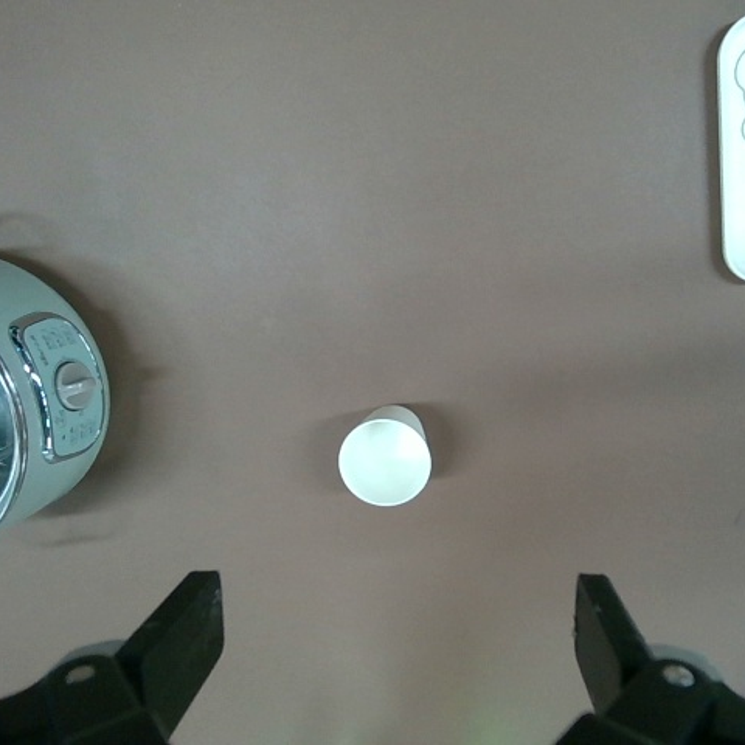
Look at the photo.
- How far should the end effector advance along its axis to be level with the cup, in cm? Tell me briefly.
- 33.1 centimeters ahead.
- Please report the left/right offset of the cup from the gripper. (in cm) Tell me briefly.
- Roughly 3.2 centimeters left.
